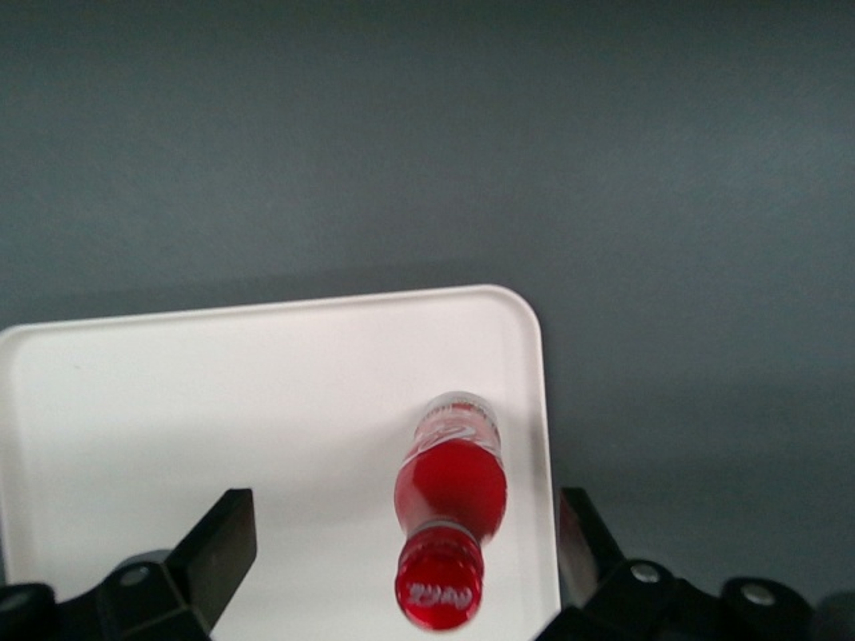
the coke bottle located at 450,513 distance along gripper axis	38 millimeters
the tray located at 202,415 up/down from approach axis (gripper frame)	Down: 36 millimeters
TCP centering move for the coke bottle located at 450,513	Right: 16 millimeters and down: 25 millimeters
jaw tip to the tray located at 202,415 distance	243 millimeters
